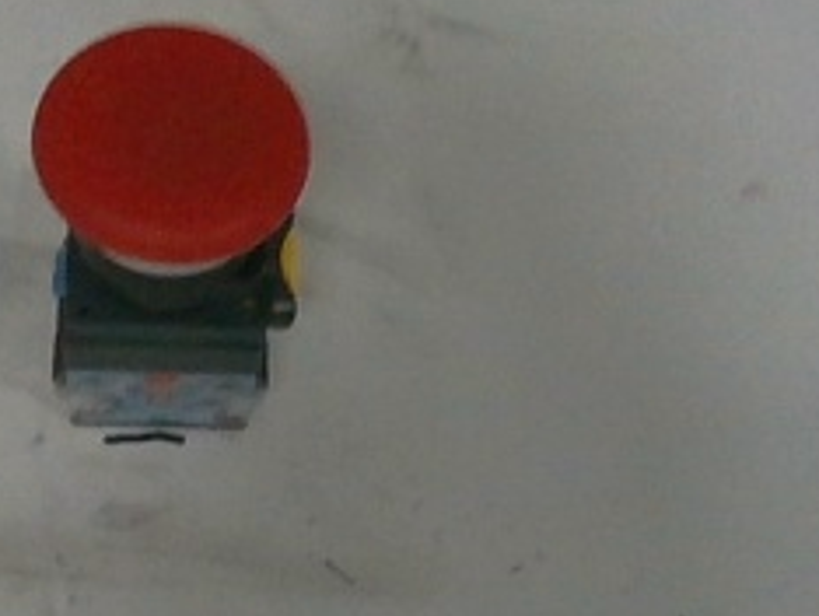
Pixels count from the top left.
Edge to edge, the red-capped button spans 4cm.
The red-capped button sits 20cm from the camera.
